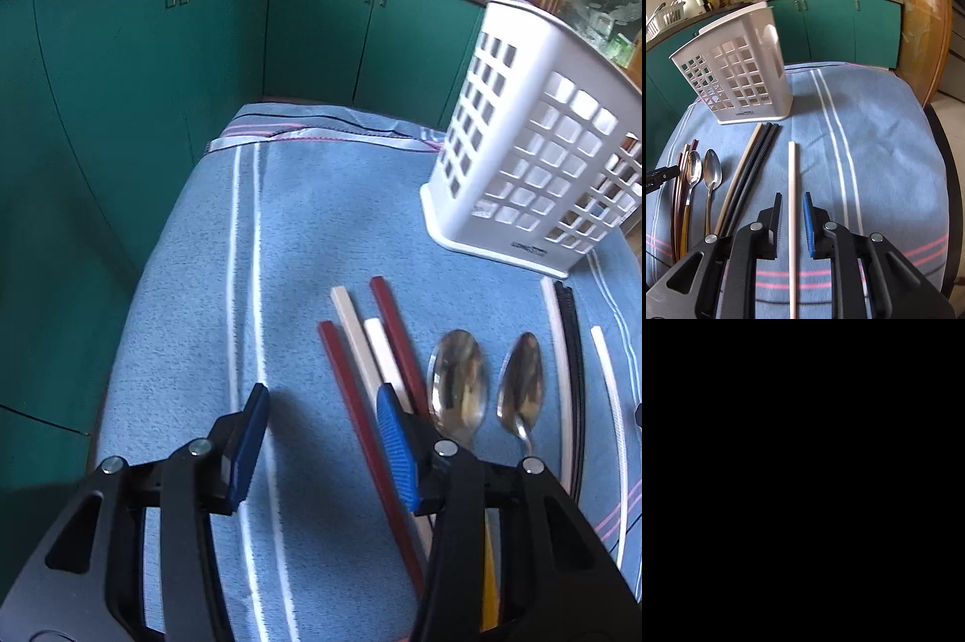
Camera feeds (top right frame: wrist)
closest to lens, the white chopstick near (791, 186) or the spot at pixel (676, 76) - the white chopstick near (791, 186)
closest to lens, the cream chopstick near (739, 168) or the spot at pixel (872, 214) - the spot at pixel (872, 214)
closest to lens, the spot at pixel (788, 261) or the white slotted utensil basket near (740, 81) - the spot at pixel (788, 261)
